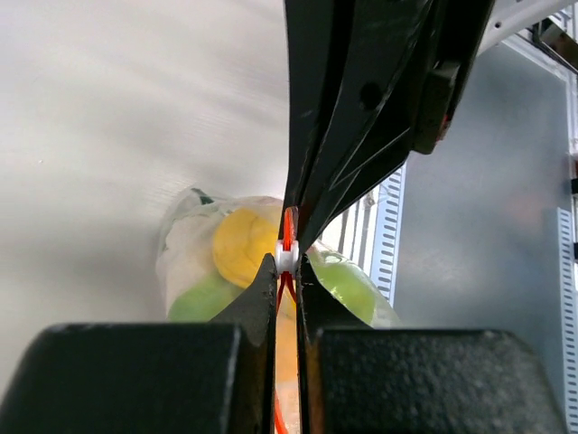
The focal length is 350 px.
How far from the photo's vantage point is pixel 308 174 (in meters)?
0.152

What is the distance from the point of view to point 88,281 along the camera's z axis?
31.4 centimetres

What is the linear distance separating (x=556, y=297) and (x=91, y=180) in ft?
2.250

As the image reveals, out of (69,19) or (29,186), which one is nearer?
(29,186)

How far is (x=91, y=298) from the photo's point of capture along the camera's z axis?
31.2 cm

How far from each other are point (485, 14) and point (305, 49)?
6.8cm

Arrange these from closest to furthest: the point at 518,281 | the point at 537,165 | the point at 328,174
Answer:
the point at 328,174 → the point at 518,281 → the point at 537,165

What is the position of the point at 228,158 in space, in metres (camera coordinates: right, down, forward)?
(-0.071, -0.067, 0.389)

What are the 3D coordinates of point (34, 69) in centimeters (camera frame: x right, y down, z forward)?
(-24.1, -14.1, 32.7)

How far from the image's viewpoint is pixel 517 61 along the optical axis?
65.3cm

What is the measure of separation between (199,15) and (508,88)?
0.541m

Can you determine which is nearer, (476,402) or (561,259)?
(476,402)

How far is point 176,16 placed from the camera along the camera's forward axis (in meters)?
0.395

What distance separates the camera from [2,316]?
28.5 centimetres

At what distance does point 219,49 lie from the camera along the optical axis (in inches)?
16.10

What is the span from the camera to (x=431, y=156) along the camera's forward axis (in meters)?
0.513

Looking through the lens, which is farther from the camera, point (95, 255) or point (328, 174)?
point (95, 255)

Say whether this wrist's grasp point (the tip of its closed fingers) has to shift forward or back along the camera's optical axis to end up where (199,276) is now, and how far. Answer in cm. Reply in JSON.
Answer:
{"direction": "forward", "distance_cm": 12.4}

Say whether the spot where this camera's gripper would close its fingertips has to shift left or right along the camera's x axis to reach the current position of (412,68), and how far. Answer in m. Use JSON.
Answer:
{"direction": "right", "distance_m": 0.051}

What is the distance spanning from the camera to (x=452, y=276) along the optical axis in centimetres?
48.8

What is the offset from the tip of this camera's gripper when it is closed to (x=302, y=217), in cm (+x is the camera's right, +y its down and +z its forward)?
(0.6, -1.9, 1.0)

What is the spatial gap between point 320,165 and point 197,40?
0.334m

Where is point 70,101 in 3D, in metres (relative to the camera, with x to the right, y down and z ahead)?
(-0.212, -0.113, 0.335)

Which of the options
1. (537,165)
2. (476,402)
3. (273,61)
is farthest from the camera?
(537,165)

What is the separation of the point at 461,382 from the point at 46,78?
1.363 feet

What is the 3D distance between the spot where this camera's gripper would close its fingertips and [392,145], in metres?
0.076

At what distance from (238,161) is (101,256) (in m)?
0.168
